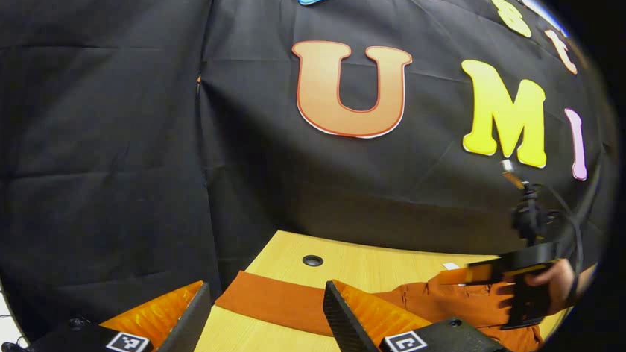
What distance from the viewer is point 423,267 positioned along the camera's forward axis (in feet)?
1.823

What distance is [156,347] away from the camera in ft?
0.174

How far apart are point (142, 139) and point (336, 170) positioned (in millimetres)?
507

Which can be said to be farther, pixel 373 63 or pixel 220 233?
pixel 220 233

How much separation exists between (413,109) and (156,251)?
32.14 inches

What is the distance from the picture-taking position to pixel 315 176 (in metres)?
0.637

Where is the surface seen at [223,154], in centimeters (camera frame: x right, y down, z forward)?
(-26.0, -7.3, 65.8)

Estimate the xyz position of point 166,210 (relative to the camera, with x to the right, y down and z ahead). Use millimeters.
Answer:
(-388, 104, 544)

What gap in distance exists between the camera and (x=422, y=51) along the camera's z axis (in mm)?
541

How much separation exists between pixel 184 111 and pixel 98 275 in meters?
0.566

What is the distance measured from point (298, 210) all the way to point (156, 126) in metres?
0.479

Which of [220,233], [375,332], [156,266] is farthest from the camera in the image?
[220,233]

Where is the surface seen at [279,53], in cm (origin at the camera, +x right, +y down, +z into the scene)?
(-8.1, -40.3, 60.2)

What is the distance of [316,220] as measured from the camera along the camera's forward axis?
0.694m

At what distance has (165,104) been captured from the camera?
20.16 inches

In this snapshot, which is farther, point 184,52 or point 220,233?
point 220,233

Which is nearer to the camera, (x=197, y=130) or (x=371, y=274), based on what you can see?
(x=371, y=274)

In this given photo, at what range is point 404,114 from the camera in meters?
0.575

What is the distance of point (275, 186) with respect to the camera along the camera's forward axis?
67.5cm

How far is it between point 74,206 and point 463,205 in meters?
1.001

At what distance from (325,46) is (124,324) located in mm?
727

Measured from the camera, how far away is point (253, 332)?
0.963 ft

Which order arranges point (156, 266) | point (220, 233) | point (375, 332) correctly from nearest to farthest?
point (375, 332) < point (156, 266) < point (220, 233)
